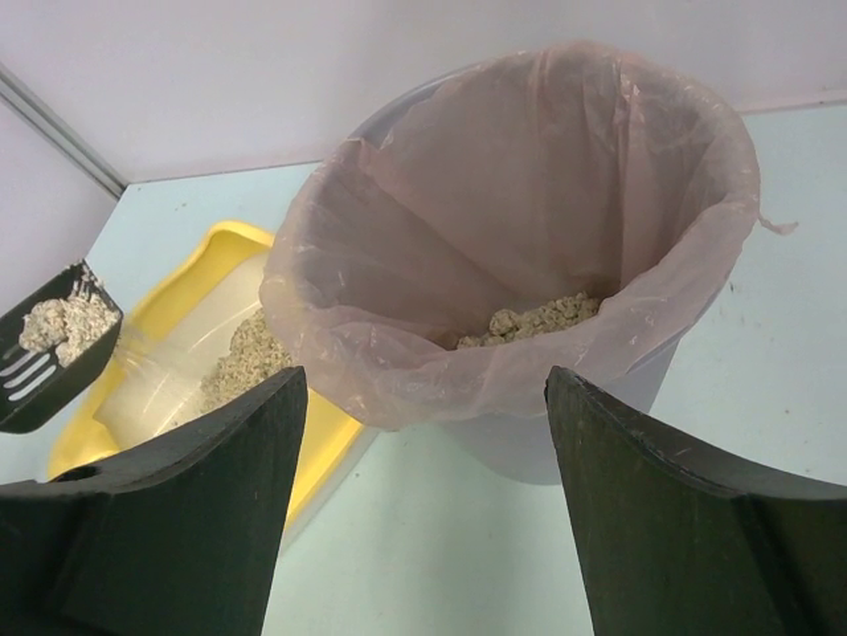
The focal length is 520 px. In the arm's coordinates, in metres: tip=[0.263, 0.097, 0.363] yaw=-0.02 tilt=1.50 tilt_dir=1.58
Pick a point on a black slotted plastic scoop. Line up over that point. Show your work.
Black slotted plastic scoop: at (36, 384)
Spot straight below the gripper: (559, 571)
Gap right in the image ≈ -0.307 m
Gap up in the image ≈ 0.091 m
Image right, in the arm's axes = (cos(yaw), sin(yaw)) = (cos(-0.02), sin(-0.02)) = (1.000, -0.020)
Image up, in the arm's axes = (-sin(yaw), cos(yaw)) = (0.020, 1.000)
Move = gap right × image right + gap up × image up = -0.307 × (1.000, -0.020) + 0.091 × (0.020, 1.000) = (-0.305, 0.097) m
Goal = tip + move = (0.263, 0.097) + (-0.305, 0.097) = (-0.042, 0.194) m
Length of the move = √((-0.305)² + 0.097²) = 0.320 m
Lined up before the move (within 0.02 m)? 0.320 ≥ 0.02, so no
